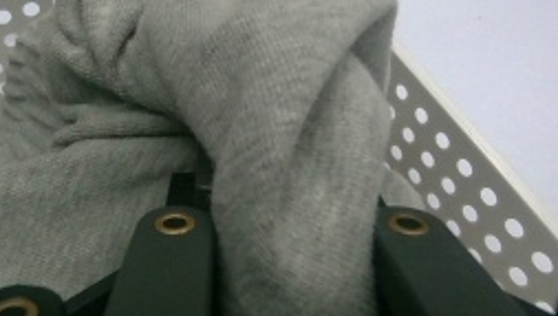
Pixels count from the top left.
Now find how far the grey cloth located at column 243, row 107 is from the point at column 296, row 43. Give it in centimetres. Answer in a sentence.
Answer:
The direct distance between the point at column 296, row 43 and the grey cloth located at column 243, row 107 works out to 1.4 cm.
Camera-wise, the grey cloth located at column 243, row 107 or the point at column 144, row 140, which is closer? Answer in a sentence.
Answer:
Comparing the grey cloth located at column 243, row 107 and the point at column 144, row 140, the smaller distance from the camera belongs to the grey cloth located at column 243, row 107.
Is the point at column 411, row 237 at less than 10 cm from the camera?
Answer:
Yes.
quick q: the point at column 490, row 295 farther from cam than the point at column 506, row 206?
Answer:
No.
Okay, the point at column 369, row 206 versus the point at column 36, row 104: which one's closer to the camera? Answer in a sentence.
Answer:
Between the point at column 36, row 104 and the point at column 369, row 206, the nearer to the camera turns out to be the point at column 369, row 206.
